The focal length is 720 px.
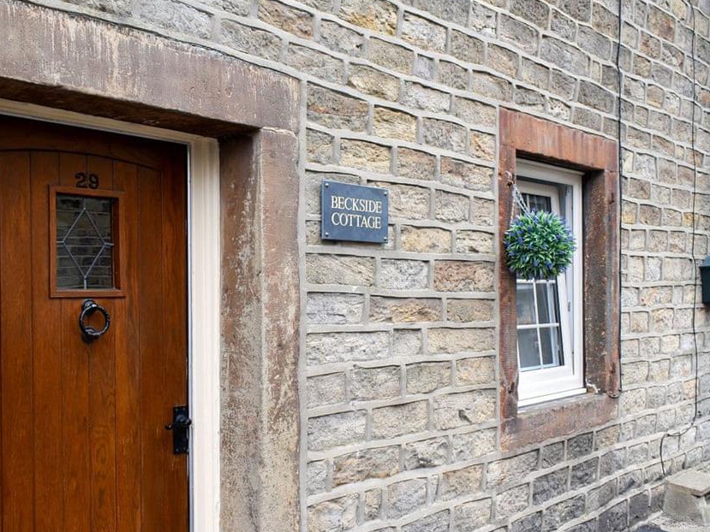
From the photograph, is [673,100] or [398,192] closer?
[398,192]

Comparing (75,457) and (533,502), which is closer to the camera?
(75,457)

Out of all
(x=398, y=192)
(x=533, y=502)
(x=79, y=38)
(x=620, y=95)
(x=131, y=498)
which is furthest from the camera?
(x=620, y=95)

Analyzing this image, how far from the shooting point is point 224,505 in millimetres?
2803

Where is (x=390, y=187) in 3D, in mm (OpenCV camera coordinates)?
(157, -351, 3233)

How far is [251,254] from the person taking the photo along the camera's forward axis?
2.71m

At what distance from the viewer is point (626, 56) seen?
486cm

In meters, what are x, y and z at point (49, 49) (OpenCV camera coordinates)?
(-0.92, -0.65, 2.14)

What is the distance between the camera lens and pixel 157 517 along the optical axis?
2.75m

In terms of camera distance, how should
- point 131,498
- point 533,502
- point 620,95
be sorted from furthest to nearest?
1. point 620,95
2. point 533,502
3. point 131,498

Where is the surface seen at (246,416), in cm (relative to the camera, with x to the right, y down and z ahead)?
(-42, 58, 273)

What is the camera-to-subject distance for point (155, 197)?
276cm

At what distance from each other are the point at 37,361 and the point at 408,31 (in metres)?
2.14

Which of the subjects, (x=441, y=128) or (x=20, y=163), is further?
(x=441, y=128)

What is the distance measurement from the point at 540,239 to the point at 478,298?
0.43 meters

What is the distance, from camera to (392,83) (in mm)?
3249

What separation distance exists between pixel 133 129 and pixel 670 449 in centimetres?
451

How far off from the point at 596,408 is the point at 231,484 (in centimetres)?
257

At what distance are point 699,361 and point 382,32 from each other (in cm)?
397

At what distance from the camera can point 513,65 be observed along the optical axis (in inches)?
154

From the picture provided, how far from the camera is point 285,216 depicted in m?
2.78

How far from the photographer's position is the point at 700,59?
5.77 meters

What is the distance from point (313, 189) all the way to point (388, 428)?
1.12 m
